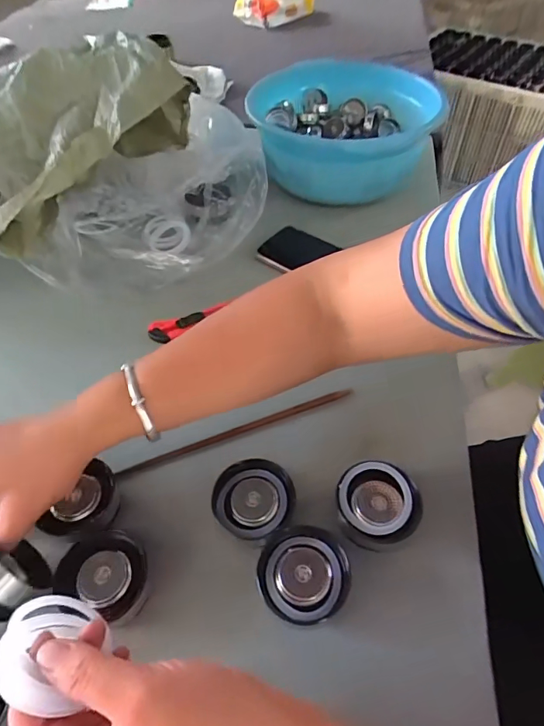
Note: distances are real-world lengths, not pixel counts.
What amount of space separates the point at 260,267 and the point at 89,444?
0.359m

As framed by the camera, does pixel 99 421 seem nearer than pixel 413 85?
Yes

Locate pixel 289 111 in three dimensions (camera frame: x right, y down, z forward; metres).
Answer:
(0.028, -0.398, 0.721)

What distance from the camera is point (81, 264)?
0.593m

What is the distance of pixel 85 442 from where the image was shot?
32.7 centimetres

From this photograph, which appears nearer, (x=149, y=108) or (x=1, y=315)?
(x=149, y=108)

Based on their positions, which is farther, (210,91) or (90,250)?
(210,91)

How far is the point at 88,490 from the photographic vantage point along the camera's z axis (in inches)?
15.22

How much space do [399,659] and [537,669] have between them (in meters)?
0.146

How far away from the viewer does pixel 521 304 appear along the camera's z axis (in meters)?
0.284

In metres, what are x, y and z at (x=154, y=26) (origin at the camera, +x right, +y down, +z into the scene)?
(-0.430, -1.231, 1.670)

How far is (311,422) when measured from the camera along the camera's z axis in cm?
45.6

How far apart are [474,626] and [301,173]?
0.545 m

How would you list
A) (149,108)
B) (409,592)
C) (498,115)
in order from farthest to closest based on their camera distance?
(498,115)
(149,108)
(409,592)

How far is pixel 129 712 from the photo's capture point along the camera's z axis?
0.213 meters

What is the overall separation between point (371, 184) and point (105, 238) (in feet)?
1.239

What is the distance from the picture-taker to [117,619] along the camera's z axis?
0.330 meters

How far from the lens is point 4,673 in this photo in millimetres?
231

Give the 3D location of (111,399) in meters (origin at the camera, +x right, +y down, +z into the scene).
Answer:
(-0.119, 0.027, 0.338)

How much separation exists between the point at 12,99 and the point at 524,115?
1.858m

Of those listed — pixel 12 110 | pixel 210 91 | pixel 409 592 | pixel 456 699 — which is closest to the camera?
pixel 456 699

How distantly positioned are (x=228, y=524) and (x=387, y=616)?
0.465 feet

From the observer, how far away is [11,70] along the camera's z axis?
1.801ft
